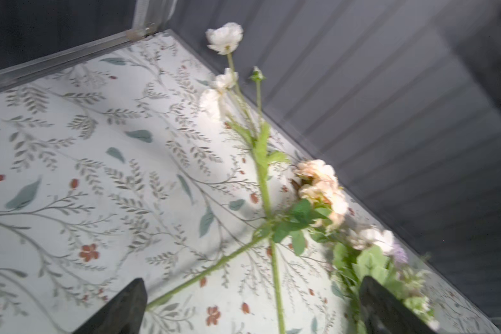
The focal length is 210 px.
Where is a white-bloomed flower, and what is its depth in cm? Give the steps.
Pixel: (224, 37)
Edge pixels: (208, 45), (242, 33)
Apparent size = √((242 − 208)² + (45 − 33)²) = 36 px
Actual size ≈ 6.0 cm
Distance = focal length × actual size / apparent size = 210 × 6.0 / 36 = 35.0 cm
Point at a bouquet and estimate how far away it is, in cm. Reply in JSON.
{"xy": [367, 253], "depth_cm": 28.8}
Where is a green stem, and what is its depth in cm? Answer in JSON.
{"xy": [224, 260], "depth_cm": 24.9}
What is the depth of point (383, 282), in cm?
29.0
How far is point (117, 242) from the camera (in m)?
0.20
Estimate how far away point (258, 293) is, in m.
0.25
